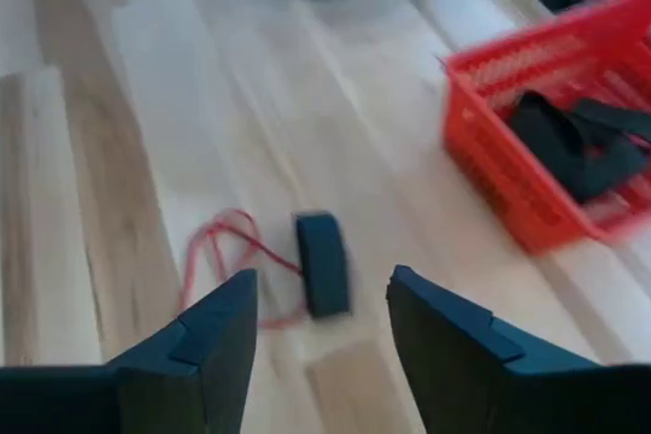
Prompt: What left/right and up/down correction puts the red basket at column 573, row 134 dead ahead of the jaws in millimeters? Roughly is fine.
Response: Right: 148 mm, up: 23 mm.

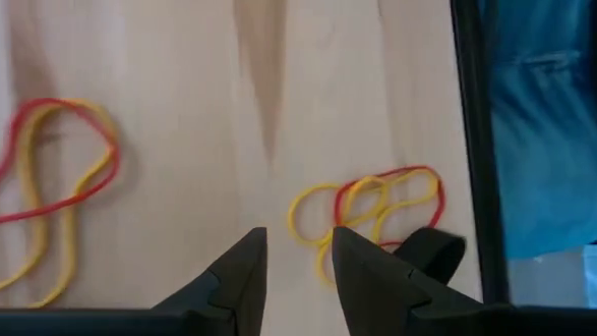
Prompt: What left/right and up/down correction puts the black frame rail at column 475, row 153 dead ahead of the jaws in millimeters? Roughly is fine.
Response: Right: 112 mm, up: 6 mm.

